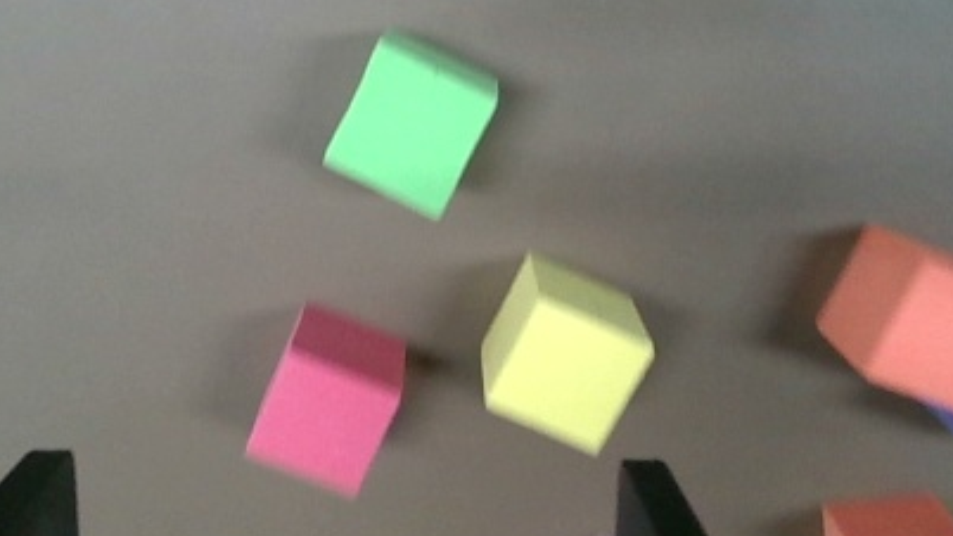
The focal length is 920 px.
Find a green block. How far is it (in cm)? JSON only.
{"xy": [416, 119], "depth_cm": 40.7}
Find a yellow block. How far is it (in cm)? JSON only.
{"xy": [570, 352], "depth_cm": 42.6}
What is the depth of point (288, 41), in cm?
46.3
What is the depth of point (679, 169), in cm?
47.1
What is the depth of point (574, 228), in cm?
48.1
